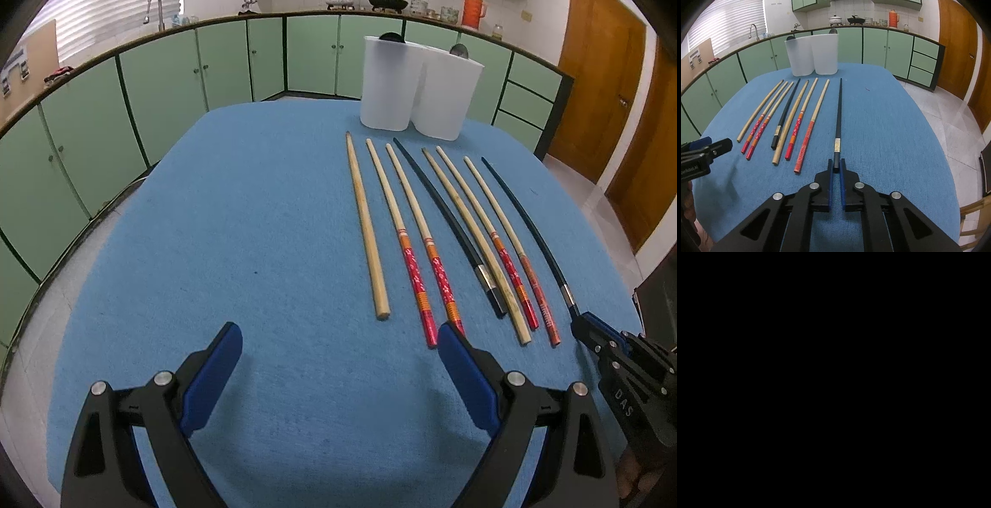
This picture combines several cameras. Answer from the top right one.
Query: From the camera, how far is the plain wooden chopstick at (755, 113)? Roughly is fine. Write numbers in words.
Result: Eight inches
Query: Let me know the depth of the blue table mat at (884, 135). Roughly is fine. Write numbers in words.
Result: Six inches
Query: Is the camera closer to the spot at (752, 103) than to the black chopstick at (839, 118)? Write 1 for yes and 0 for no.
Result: 0
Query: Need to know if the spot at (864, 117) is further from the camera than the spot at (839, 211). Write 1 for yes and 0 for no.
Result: 1
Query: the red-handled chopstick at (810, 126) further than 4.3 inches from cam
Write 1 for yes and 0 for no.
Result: 1
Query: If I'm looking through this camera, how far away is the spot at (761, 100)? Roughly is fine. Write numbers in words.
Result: Ten inches
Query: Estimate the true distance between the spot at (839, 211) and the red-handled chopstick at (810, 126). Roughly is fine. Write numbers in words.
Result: Five inches
